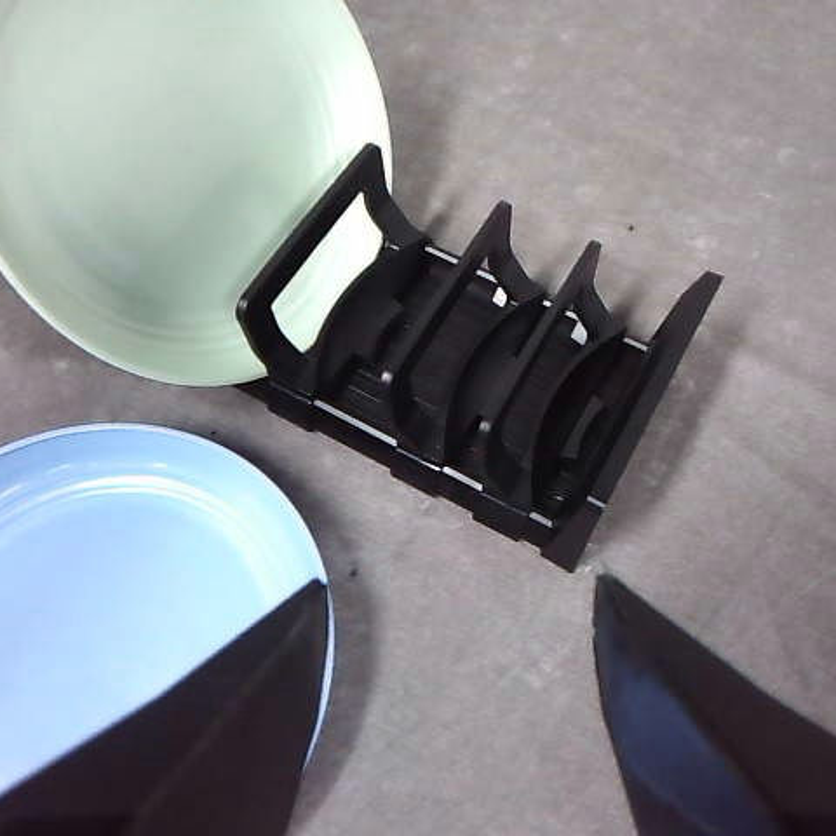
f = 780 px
To line the green plate near (141, 143) up with the gripper, the robot's other arm would have to move it in this image to the right.
Side of the gripper the blue plate near (87, 561) is on (as seen in the image): left
Vertical direction in the photo, the blue plate near (87, 561) to the green plate near (141, 143): up.
